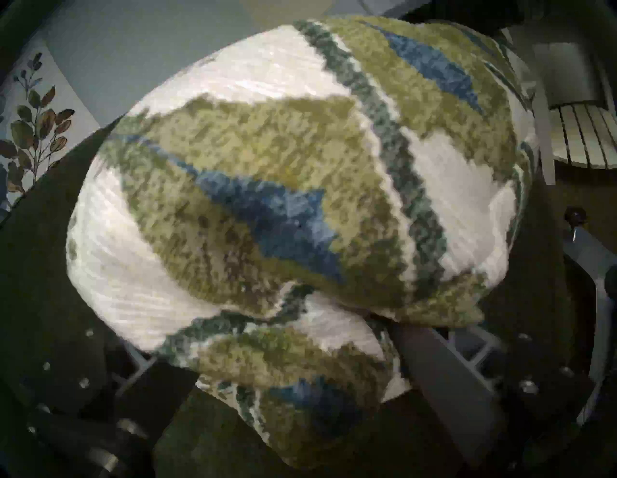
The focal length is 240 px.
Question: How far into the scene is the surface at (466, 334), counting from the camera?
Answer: 0.070 m

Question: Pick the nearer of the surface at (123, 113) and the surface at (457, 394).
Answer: The surface at (457, 394)

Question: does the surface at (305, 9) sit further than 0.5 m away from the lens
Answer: Yes

